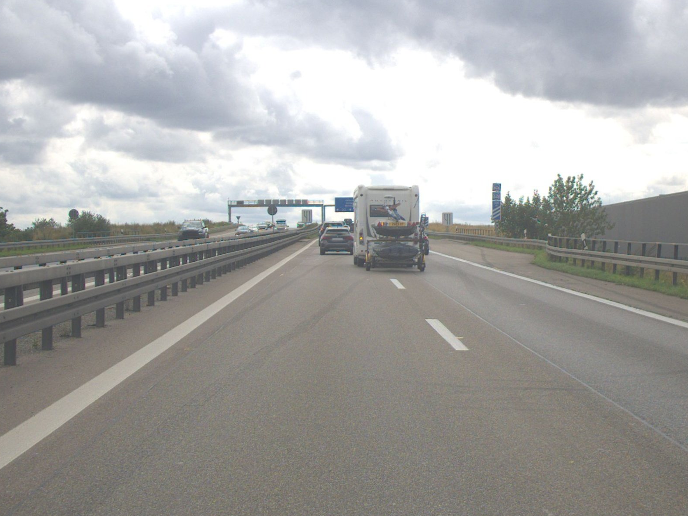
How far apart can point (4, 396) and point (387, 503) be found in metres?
5.94

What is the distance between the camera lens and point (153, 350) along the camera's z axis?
698 inches

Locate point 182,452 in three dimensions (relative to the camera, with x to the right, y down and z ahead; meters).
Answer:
(-1.08, 1.29, 9.98)

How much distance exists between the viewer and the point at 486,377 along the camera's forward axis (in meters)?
15.0

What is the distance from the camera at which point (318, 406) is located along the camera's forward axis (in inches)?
491

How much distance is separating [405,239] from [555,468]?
128ft

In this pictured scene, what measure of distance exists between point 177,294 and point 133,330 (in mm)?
8859

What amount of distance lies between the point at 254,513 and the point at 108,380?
692 cm

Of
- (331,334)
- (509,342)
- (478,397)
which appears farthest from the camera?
(331,334)

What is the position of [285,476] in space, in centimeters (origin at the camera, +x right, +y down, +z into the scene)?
(-36, 133, 917)

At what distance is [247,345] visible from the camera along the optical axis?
18474mm

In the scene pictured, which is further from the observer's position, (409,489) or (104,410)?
(104,410)

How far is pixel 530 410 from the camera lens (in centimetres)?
1240

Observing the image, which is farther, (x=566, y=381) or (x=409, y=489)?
(x=566, y=381)

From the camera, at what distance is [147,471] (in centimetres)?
923

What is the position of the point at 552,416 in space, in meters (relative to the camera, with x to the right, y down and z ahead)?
(1.66, 1.26, 11.86)

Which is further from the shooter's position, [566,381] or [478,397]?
[566,381]

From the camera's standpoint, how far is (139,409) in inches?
482

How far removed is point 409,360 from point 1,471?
7975mm

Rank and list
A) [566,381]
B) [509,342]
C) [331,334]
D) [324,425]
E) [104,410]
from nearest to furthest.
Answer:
1. [324,425]
2. [104,410]
3. [566,381]
4. [509,342]
5. [331,334]

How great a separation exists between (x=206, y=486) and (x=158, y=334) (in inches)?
461

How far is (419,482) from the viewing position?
349 inches

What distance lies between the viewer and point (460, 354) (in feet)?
57.3
